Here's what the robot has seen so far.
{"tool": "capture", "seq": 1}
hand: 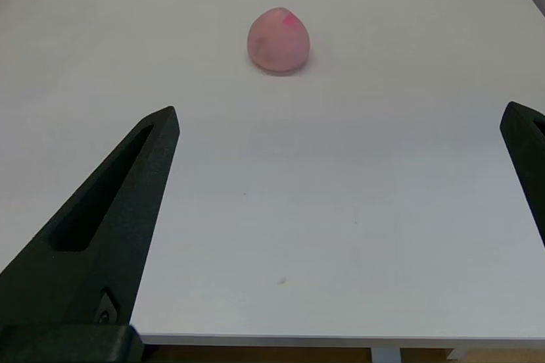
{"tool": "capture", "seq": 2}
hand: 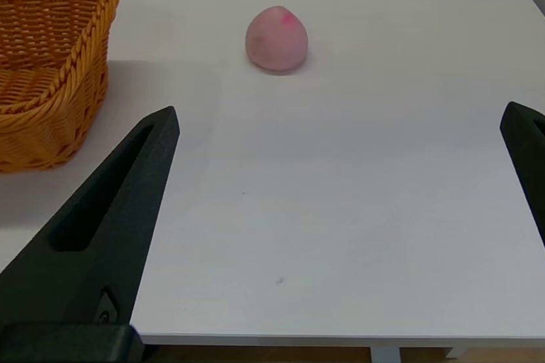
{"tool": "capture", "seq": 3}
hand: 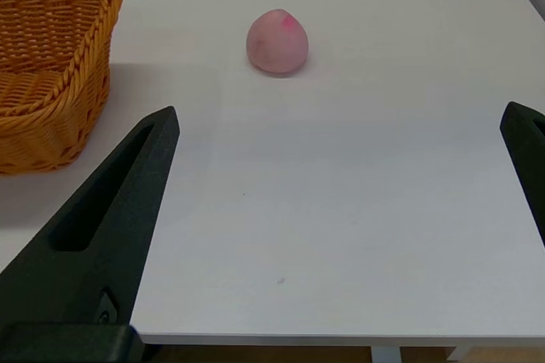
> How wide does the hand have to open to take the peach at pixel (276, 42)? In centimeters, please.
roughly 5.9cm
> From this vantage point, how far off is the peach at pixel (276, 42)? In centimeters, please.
roughly 39.4cm
